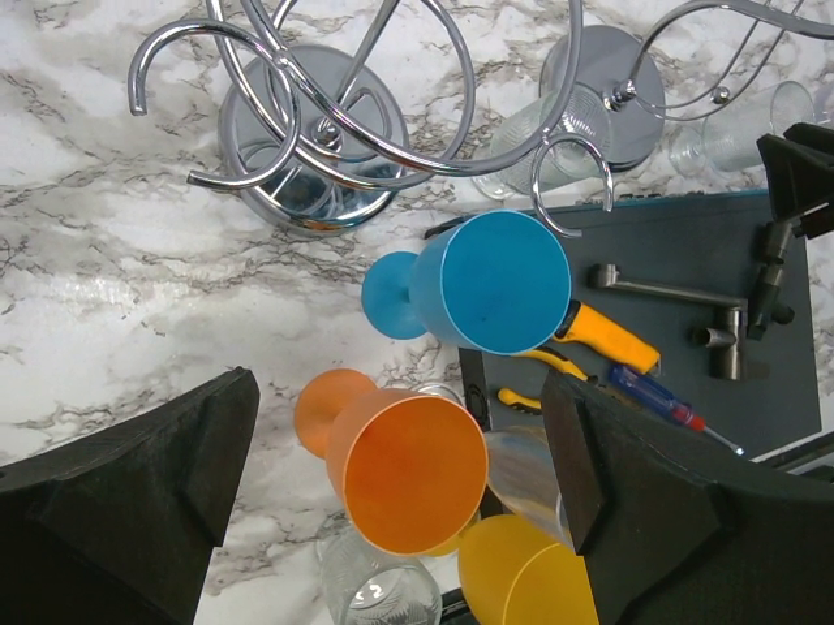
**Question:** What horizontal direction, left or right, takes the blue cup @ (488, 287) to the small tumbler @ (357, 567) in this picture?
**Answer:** left

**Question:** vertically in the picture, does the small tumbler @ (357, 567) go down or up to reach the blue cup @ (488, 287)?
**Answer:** up

